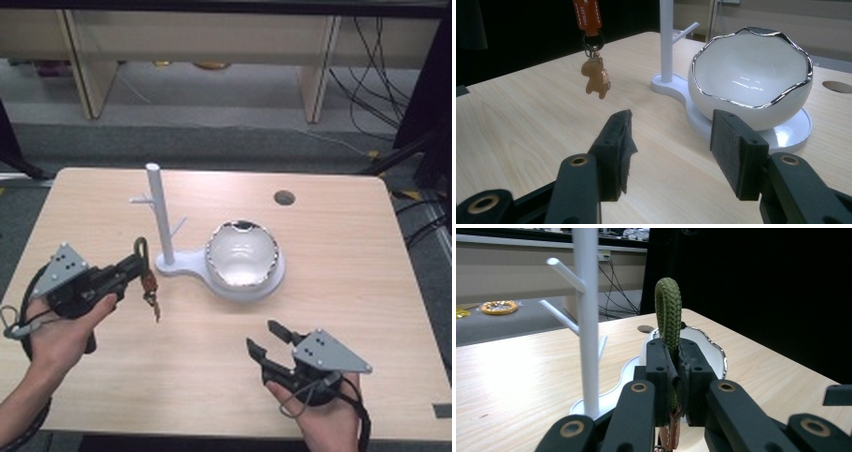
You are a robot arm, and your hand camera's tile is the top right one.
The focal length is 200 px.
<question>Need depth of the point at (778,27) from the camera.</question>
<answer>142.4 cm</answer>
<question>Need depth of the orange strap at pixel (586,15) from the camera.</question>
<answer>21.6 cm</answer>
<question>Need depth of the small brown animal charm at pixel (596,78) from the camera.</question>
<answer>24.7 cm</answer>
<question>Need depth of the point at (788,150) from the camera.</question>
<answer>23.6 cm</answer>
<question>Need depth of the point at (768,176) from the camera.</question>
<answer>6.8 cm</answer>
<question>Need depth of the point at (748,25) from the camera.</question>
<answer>152.8 cm</answer>
